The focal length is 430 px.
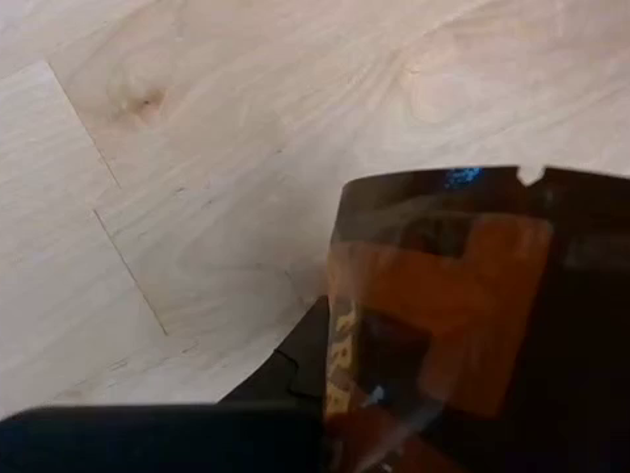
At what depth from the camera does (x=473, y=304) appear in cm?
4.5

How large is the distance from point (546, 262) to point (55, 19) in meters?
0.151

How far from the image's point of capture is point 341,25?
138 millimetres

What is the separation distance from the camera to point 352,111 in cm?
14.0

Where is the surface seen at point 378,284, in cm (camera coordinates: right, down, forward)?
(0.9, 0.6, 5.7)

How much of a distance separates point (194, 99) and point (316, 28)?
0.045 metres

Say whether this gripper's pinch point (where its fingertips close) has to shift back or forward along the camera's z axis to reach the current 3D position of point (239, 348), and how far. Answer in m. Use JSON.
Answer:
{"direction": "forward", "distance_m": 0.032}

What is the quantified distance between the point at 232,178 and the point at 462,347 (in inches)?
4.16

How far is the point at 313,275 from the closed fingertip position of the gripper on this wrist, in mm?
35

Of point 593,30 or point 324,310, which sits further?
point 593,30

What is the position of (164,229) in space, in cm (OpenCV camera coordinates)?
(-4.8, -0.2, 13.6)

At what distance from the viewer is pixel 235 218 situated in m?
0.138

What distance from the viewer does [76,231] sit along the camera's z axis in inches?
5.27

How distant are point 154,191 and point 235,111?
0.119 feet

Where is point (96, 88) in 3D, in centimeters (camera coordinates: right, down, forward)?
(-6.8, -4.6, 13.2)

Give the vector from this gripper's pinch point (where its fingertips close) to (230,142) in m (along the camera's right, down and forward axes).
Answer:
(-0.039, -0.049, 0.028)

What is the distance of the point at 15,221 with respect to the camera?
13.2cm

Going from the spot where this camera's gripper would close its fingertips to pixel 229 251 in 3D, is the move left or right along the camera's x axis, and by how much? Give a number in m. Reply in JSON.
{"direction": "left", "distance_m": 0.039}

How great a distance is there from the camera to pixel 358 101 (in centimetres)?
14.0

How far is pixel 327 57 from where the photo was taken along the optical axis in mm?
138

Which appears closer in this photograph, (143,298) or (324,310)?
(324,310)

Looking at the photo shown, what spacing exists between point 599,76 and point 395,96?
0.241ft

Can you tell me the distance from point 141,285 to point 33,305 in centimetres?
3.4

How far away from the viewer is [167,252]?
0.137 metres

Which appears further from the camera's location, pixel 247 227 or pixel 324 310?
pixel 247 227
